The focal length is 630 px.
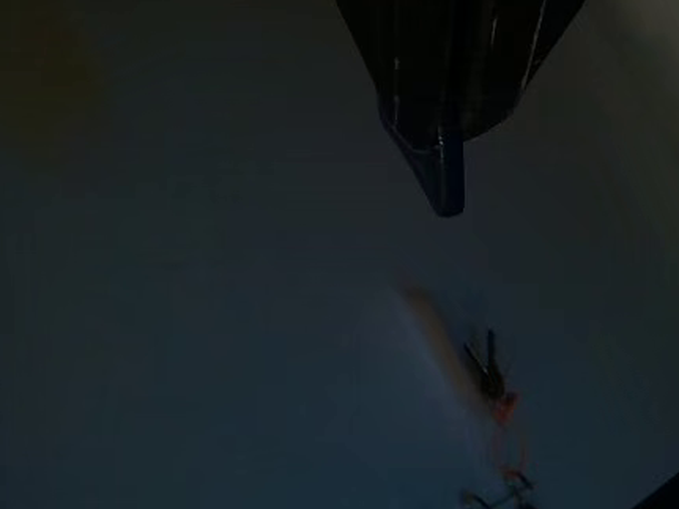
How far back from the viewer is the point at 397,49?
2.98 inches

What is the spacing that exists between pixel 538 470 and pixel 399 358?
14.0 centimetres

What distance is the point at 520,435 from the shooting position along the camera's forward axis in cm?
47.2

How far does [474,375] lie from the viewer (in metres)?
0.468

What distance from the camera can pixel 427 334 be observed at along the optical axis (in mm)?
459

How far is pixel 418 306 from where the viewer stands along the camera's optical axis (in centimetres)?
46.3

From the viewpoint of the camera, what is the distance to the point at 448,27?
0.072 m

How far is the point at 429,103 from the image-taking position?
84 mm

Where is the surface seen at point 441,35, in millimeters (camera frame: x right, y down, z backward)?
(12, -26, -73)

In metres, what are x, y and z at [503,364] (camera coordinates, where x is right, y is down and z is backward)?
(0.126, 0.084, -0.484)

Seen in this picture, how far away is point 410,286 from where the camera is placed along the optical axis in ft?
1.526

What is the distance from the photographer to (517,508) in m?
0.452

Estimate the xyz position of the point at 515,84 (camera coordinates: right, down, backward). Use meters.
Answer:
(0.023, -0.022, -0.081)
